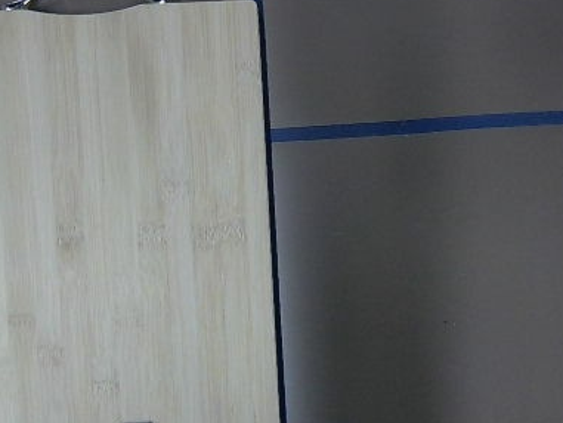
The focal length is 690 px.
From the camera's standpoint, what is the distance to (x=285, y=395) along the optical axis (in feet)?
1.685

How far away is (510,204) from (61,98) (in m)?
0.331

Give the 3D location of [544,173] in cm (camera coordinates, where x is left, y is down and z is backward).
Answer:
(-19.2, -2.8, -49.4)

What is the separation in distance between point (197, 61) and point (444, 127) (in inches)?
7.22

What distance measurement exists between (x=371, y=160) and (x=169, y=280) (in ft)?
0.557

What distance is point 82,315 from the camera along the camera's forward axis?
19.72 inches

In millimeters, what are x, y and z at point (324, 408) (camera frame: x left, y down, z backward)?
(-32, 147, -515)

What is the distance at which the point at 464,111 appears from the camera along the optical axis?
491 mm

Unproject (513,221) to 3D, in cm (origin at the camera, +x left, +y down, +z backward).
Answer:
(-17.0, 0.7, -49.8)

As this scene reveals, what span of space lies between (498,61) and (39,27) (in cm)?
32.7

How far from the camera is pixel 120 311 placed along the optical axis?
19.69 inches

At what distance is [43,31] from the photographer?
48.3 centimetres

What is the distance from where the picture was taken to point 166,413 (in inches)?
19.99

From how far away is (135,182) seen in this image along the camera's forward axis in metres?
0.491

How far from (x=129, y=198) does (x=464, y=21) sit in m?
0.272

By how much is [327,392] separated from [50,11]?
0.340 meters

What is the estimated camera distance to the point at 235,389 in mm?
506

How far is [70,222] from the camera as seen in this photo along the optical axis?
1.621ft
